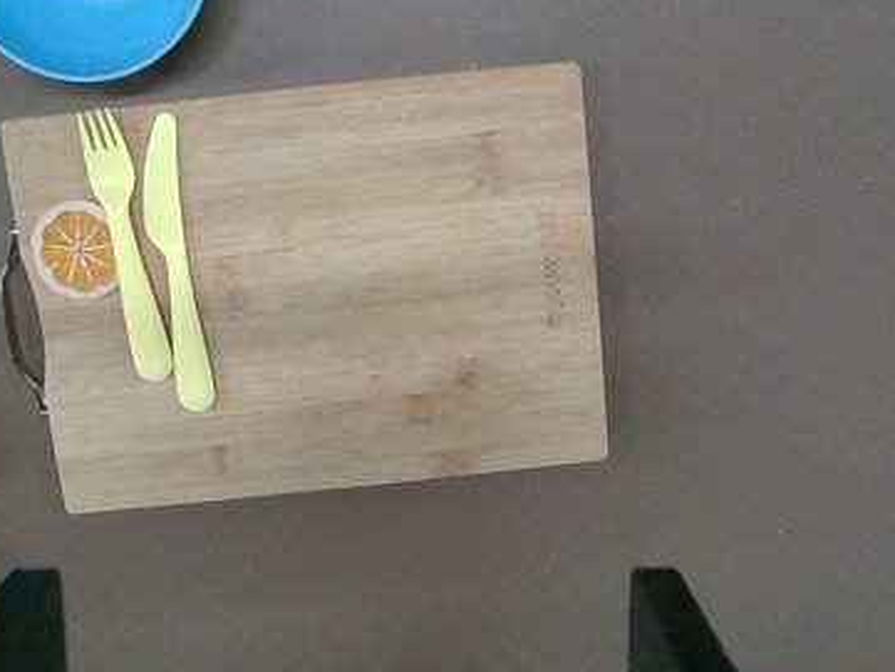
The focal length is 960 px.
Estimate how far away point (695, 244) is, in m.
0.573
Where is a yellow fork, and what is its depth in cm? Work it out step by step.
Position in the image: (112, 172)
Edges: (96, 110), (161, 377)
Size in the image = √((161 - 96)² + (377 - 110)²) = 275 px
True size ≈ 15.7 cm
Distance = focal length · true size / size in the image = 960 · 15.7 / 275 = 54.8 cm
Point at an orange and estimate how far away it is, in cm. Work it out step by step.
Position in the image: (73, 251)
Edges: (65, 201), (79, 299)
Size in the image = √((79 - 65)² + (299 - 201)²) = 99 px
True size ≈ 5.7 cm
Distance = focal length · true size / size in the image = 960 · 5.7 / 99 = 55.3 cm
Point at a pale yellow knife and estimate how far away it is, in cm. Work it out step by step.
Position in the image: (162, 172)
Edges: (153, 129), (195, 411)
Size in the image = √((195 - 153)² + (411 - 129)²) = 285 px
True size ≈ 16.5 cm
Distance = focal length · true size / size in the image = 960 · 16.5 / 285 = 55.6 cm
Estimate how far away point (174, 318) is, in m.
0.553
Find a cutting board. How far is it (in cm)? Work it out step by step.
Position in the image: (392, 229)
Edges: (39, 314), (592, 261)
Size in the image = √((592 - 39)² + (314 - 261)²) = 556 px
True size ≈ 32.2 cm
Distance = focal length · true size / size in the image = 960 · 32.2 / 556 = 55.6 cm
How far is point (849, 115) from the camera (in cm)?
56.4
